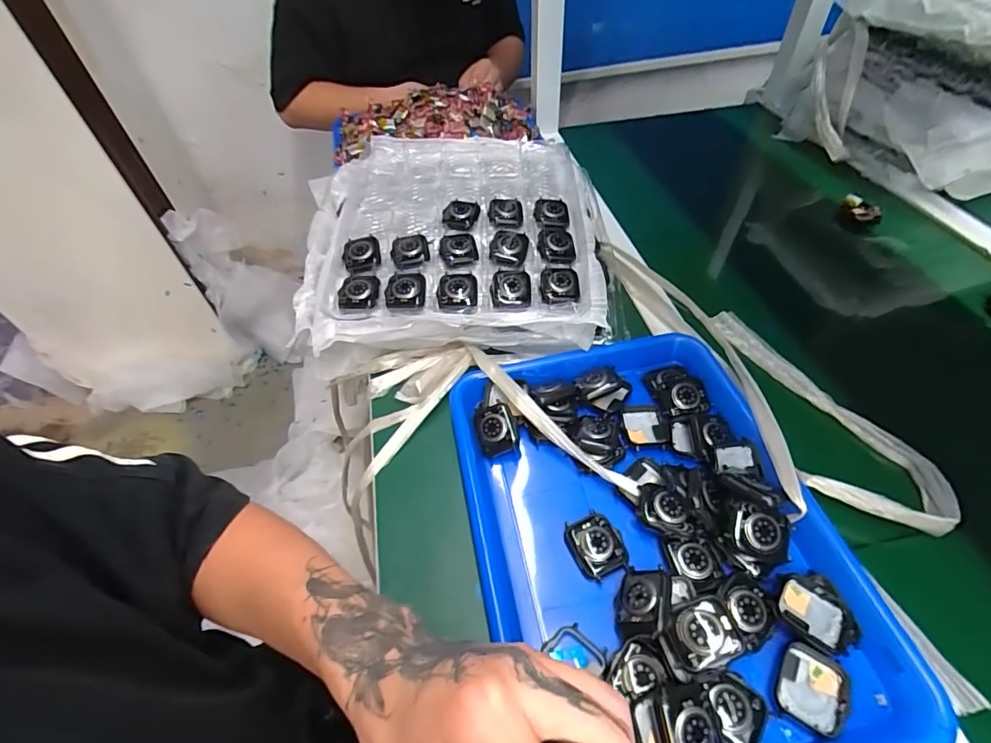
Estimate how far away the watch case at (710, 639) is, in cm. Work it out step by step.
Edge pixels: (686, 604), (719, 667)
Real size ≈ 4.5 cm
Size in the image = √((719 - 686)² + (667 - 604)²) = 71 px
Focal length ≈ 470 px
Depth = focal length · real size / size in the image = 470 · 4.5 / 71 = 29.8 cm
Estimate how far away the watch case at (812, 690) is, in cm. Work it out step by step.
Edge pixels: (779, 668), (848, 711)
Real size ≈ 5.0 cm
Size in the image = √((848 - 779)² + (711 - 668)²) = 81 px
Depth = focal length · real size / size in the image = 470 · 5.0 / 81 = 29.0 cm
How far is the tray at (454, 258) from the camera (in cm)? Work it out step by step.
Edge pixels: (300, 322), (608, 320)
Real size ≈ 35.2 cm
Size in the image = √((608 - 300)² + (322 - 320)²) = 308 px
Depth = focal length · real size / size in the image = 470 · 35.2 / 308 = 53.7 cm
